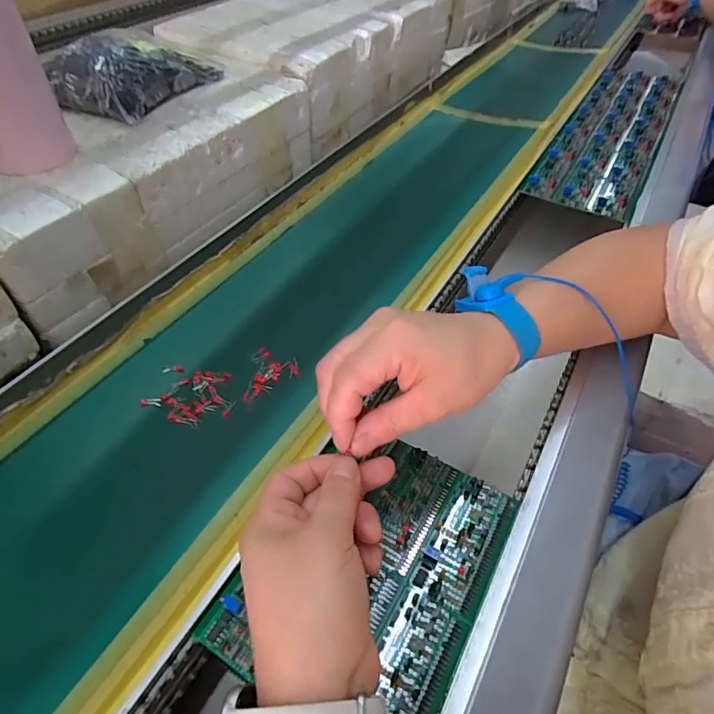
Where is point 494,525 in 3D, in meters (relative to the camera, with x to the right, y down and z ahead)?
(0.086, 0.106, 0.298)

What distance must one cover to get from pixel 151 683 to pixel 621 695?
0.978 ft

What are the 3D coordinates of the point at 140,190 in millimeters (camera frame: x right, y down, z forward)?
(-217, -167, 476)

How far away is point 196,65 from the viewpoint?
1.980 ft

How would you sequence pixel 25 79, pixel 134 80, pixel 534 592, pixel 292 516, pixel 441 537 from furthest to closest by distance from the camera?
pixel 134 80, pixel 25 79, pixel 441 537, pixel 534 592, pixel 292 516

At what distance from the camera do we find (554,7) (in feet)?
3.53

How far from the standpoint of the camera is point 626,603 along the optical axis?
0.37 meters

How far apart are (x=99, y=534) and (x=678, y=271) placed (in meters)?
0.41

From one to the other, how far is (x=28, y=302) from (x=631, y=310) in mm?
507

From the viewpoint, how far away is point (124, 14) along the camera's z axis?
3.412 feet

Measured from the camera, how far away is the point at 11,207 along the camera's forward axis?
16.38 inches

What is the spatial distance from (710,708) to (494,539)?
11.8 cm

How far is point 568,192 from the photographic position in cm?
55.8

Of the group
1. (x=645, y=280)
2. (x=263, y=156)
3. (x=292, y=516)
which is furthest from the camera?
(x=263, y=156)

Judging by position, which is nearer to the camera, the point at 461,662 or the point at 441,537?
the point at 461,662

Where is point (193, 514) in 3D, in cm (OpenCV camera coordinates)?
(-10.3, 9.9, 30.0)

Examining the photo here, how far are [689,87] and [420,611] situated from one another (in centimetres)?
92.3

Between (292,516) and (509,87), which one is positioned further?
(509,87)

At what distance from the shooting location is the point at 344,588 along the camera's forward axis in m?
0.20

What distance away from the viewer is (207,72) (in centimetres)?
61.0

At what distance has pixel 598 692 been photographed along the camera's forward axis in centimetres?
32.7

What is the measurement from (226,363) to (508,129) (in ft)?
1.74
